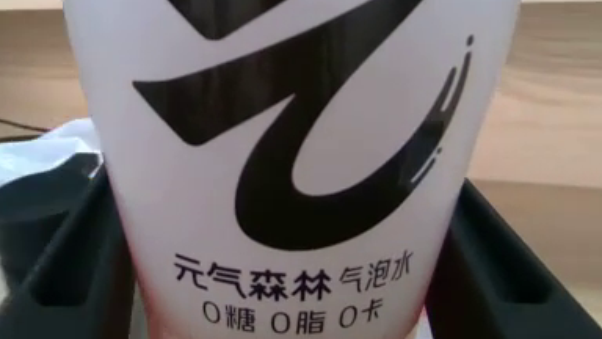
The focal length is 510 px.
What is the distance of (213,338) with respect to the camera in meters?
0.08

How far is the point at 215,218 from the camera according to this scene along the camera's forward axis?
0.07 metres

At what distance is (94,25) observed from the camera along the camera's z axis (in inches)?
2.35

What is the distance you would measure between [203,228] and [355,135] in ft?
0.08

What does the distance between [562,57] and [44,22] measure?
42.2cm

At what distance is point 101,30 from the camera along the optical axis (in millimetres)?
59

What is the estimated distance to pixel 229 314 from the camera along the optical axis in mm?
78

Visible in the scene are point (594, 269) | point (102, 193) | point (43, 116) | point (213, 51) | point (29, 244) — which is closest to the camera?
point (213, 51)

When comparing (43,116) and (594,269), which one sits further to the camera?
(43,116)

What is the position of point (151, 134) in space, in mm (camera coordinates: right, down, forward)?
(-19, -5, 64)

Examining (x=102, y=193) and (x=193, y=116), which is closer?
(x=193, y=116)

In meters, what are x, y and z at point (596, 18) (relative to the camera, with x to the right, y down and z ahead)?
(0.203, -0.105, 0.384)

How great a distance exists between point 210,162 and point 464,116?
1.33 inches

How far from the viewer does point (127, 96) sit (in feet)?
0.20

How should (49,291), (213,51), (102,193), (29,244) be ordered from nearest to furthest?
(213,51)
(49,291)
(102,193)
(29,244)

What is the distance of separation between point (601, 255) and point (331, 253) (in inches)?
13.40

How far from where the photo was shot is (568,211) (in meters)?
0.40

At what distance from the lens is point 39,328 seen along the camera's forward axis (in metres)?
0.07

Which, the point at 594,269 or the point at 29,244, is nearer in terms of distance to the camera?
the point at 29,244

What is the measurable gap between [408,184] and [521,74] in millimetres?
377

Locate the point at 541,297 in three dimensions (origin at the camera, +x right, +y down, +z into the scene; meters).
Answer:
(0.037, 0.020, 0.085)

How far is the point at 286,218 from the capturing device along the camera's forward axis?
68 millimetres
